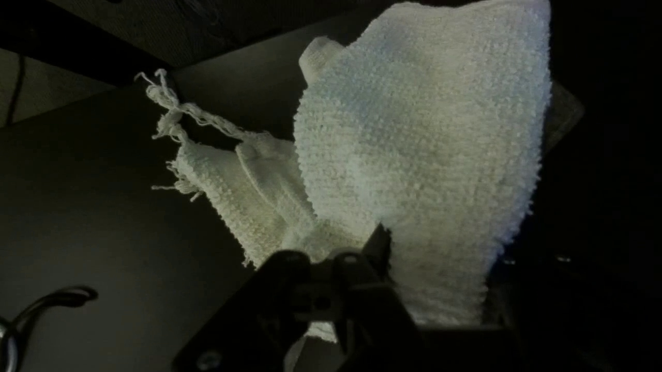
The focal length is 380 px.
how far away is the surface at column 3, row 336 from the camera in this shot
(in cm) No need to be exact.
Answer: Approx. 30 cm.
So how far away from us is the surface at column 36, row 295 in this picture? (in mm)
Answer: Approx. 302 mm.
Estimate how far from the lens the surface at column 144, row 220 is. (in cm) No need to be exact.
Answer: Approx. 29 cm.
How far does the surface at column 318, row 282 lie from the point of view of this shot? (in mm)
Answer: Approx. 120 mm.
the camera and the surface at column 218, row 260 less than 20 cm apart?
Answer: No.
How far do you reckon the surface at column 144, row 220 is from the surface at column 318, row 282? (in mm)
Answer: Approx. 218 mm.
